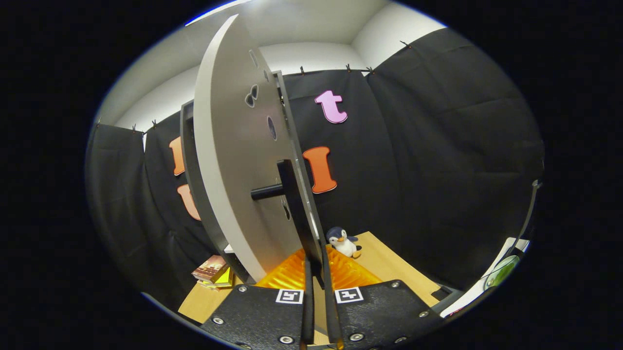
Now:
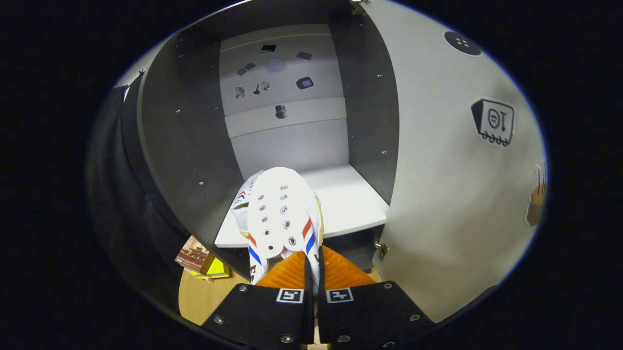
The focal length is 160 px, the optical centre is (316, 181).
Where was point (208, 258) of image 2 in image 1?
[218, 273]
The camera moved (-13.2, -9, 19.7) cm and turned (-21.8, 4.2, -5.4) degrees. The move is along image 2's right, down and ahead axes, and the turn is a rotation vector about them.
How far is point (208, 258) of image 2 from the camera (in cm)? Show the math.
In image 1: (218, 273)
Lens distortion: too large to triangulate
Depth ~ 40.5 cm
